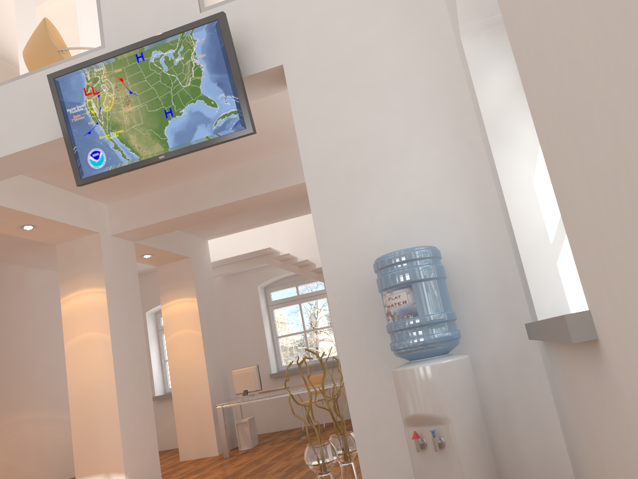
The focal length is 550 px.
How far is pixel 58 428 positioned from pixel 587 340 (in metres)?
9.17

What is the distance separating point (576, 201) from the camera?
1375 millimetres

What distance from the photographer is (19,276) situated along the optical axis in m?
8.75

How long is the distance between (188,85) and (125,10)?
102cm

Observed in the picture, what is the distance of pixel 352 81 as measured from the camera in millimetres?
3594

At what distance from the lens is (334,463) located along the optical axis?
3261 millimetres

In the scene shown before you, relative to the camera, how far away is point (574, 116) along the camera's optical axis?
1.20 metres

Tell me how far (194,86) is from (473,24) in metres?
1.82

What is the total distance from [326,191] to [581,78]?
2.48 meters

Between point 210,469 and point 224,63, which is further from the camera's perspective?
point 210,469

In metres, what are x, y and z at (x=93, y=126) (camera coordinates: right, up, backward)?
(-1.60, 0.80, -3.90)

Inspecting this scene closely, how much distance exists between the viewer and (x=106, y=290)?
6.47 meters

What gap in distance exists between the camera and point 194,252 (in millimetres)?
8868

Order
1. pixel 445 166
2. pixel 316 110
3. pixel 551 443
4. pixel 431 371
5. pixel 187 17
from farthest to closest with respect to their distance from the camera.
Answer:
1. pixel 187 17
2. pixel 316 110
3. pixel 445 166
4. pixel 551 443
5. pixel 431 371

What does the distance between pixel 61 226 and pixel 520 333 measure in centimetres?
504

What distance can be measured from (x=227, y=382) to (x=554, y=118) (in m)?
8.22

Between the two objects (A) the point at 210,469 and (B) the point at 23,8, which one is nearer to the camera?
(B) the point at 23,8

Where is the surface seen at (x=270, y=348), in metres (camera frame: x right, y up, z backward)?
(-0.90, -2.03, -10.28)

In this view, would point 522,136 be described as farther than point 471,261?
No

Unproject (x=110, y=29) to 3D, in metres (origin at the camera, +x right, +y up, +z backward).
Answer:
(-1.59, 1.60, -4.20)

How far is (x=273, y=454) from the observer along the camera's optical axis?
7.12 meters

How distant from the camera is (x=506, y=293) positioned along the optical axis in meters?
3.13

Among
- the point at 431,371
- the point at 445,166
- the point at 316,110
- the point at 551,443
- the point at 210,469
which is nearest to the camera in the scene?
the point at 431,371
